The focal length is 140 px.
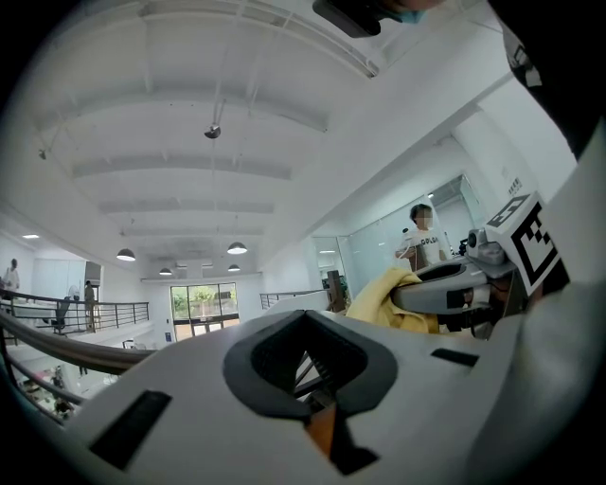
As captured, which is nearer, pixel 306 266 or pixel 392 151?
pixel 392 151

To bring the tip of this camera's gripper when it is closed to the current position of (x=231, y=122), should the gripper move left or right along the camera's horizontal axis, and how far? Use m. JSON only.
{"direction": "left", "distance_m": 1.167}

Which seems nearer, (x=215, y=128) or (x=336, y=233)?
(x=215, y=128)

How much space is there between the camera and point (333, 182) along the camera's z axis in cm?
204.5

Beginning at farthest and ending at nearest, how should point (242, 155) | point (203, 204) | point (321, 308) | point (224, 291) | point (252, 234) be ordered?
point (224, 291)
point (252, 234)
point (203, 204)
point (242, 155)
point (321, 308)

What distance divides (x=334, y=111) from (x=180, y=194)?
386.1 cm

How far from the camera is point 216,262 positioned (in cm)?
557.9

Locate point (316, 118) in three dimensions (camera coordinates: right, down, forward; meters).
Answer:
(0.233, -2.094, 1.984)

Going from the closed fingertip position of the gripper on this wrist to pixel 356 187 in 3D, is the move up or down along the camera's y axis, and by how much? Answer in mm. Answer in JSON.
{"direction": "up", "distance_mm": 747}

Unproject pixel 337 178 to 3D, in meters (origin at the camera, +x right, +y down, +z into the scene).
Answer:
(0.508, -0.931, 1.971)

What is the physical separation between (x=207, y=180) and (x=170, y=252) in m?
4.04

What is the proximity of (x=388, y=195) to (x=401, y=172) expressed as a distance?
2.041ft

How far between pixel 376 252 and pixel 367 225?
760 mm

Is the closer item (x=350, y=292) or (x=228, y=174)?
(x=228, y=174)

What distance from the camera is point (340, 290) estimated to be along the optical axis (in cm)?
224.8

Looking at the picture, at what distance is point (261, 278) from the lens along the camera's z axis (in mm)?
6676

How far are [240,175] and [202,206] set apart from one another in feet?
4.99

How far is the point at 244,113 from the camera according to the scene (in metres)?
1.68

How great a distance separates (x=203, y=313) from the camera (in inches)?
212.09

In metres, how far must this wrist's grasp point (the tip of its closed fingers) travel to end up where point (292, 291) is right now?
4.21

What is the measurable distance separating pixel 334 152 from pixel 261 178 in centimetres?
190.6

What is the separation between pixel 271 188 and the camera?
11.781 ft

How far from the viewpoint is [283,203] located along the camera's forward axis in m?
3.73

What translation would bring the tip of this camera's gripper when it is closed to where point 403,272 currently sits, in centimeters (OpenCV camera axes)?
(10.7, -1.8, 3.1)

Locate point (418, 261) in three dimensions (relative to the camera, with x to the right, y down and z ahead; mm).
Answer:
(1099, 195, 1143)

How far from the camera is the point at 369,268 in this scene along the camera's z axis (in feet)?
12.12

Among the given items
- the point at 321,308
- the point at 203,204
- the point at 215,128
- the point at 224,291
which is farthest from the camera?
the point at 224,291
